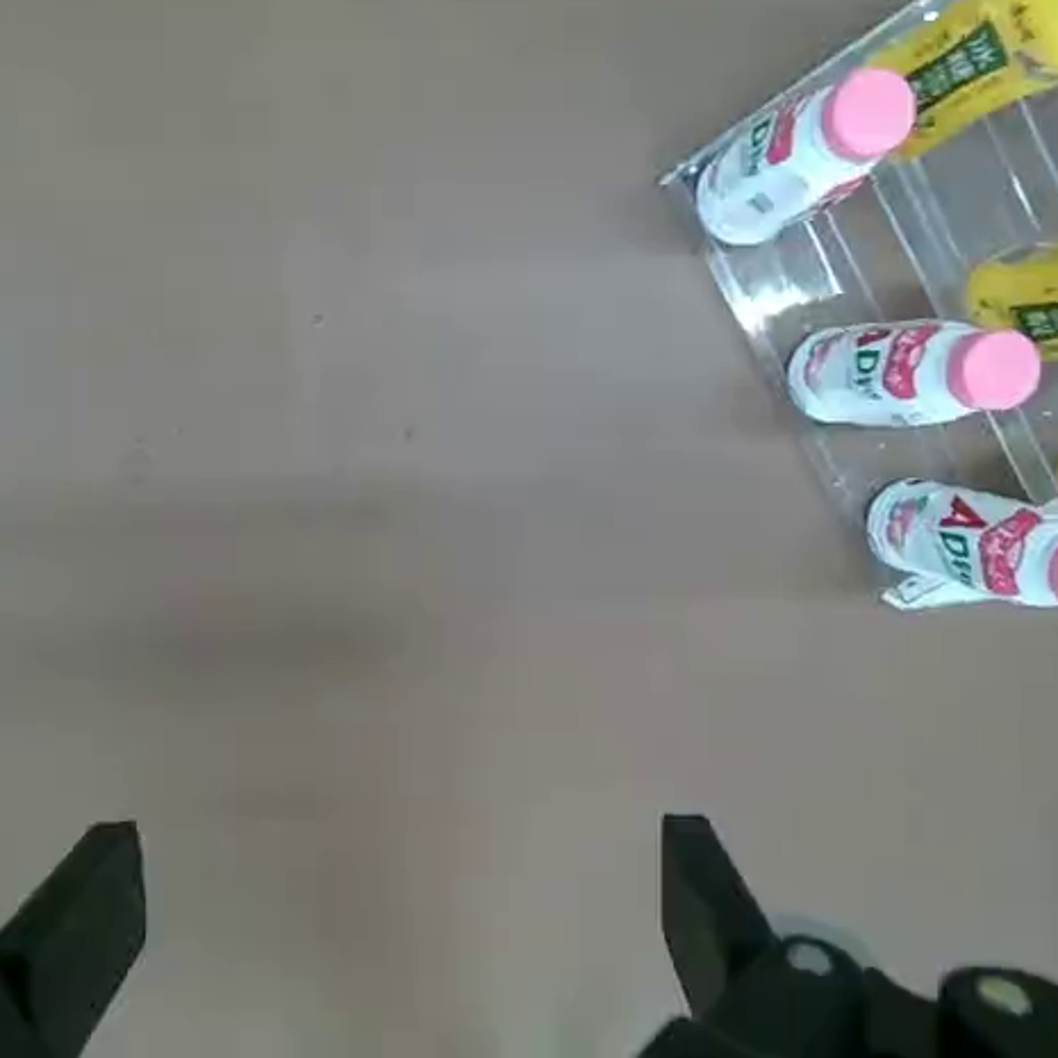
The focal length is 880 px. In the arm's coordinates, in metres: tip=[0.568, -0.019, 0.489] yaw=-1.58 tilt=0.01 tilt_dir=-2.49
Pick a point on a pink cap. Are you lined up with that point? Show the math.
Pink cap: pixel (872, 103)
Spot straight below the gripper: (445, 509)
Error right in the image ≈ 0.208 m
Error up in the image ≈ 0.214 m
Image right, in the arm's axes = (cos(yaw), sin(yaw)) = (cos(-1.58), sin(-1.58)) = (-0.009, -1.000)
Image up, in the arm's axes = (-sin(yaw), cos(yaw)) = (1.000, -0.009)
Move = error right * image right + error up * image up = 0.208 * (-0.009, -1.000) + 0.214 * (1.000, -0.009) = (0.212, -0.210) m
New position = tip + move = (0.568, -0.019) + (0.212, -0.210) = (0.780, -0.229) m
Length of the move = sqrt(0.212^2 + (-0.210)^2) = 0.298 m
Lined up (within 0.02 m)? 0.298 >= 0.02, so no
